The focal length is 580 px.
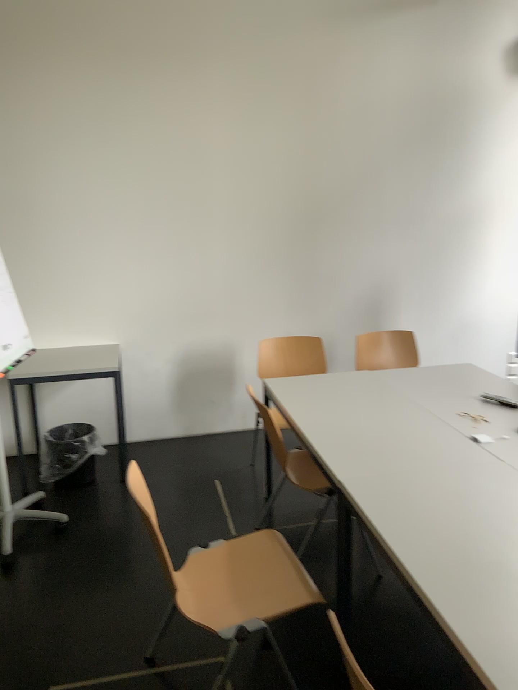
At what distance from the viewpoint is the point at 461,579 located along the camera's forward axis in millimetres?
1368

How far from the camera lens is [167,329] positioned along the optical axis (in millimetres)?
3980

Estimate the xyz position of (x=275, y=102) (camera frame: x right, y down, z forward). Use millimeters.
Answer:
(115, -1562, 3820)

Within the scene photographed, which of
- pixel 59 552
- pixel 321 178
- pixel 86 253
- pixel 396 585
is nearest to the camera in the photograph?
pixel 396 585

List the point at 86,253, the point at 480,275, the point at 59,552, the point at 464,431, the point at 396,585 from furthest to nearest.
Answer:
the point at 480,275 → the point at 86,253 → the point at 59,552 → the point at 396,585 → the point at 464,431

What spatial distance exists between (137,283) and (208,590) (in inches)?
96.2

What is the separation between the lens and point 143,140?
3.68 meters

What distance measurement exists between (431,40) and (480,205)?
1204mm

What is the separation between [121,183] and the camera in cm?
371

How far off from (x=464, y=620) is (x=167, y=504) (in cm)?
219

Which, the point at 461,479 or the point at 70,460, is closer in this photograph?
the point at 461,479

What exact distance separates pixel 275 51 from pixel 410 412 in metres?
2.59

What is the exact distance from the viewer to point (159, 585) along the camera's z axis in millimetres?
2520

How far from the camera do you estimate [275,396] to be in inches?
108

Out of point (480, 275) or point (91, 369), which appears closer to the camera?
point (91, 369)

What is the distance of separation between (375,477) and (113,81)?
294cm

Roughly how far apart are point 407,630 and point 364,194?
113 inches

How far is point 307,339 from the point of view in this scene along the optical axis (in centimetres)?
363

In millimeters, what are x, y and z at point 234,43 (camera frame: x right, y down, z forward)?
(-149, -1889, 3689)

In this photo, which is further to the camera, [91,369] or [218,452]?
[218,452]

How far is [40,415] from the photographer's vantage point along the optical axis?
388 cm

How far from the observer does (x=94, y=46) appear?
11.5 ft

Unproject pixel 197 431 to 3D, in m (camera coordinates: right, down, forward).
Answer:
(-0.44, 0.68, 4.19)
